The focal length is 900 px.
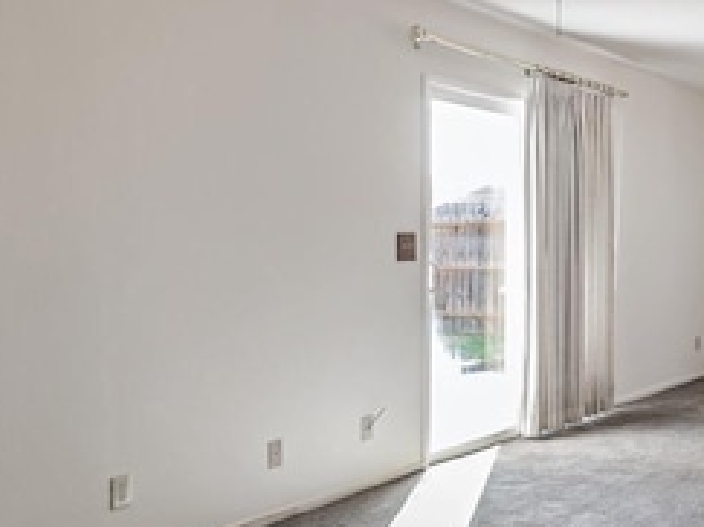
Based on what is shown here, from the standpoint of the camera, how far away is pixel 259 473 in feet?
13.1

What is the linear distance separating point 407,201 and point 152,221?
139cm

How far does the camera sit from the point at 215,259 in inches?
151

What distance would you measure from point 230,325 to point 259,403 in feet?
1.22

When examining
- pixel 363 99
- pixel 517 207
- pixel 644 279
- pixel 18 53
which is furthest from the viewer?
pixel 644 279

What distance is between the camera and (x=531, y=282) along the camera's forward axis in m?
5.21

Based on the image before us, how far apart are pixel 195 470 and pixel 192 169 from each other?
3.90 feet

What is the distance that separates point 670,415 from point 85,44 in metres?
4.19

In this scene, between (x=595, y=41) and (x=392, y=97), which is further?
(x=595, y=41)

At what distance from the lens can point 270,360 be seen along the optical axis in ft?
13.3

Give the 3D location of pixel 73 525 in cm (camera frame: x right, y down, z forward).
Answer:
(-92, 91, 344)

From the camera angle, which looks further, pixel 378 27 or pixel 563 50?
pixel 563 50

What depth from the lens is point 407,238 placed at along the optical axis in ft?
15.1

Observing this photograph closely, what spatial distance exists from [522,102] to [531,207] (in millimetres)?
628

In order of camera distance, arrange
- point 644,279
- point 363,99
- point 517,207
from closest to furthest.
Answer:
point 363,99
point 517,207
point 644,279

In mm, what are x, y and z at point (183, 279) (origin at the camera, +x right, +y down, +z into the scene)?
(-616, 61, 3743)

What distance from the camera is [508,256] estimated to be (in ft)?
17.5

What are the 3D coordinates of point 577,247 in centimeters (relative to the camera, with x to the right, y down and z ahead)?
(142, -10, 549)

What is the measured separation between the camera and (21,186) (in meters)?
3.30

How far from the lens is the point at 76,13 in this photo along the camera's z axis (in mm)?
3430

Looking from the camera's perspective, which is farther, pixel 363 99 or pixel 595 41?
pixel 595 41

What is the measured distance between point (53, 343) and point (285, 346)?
39.9 inches

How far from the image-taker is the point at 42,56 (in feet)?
11.0
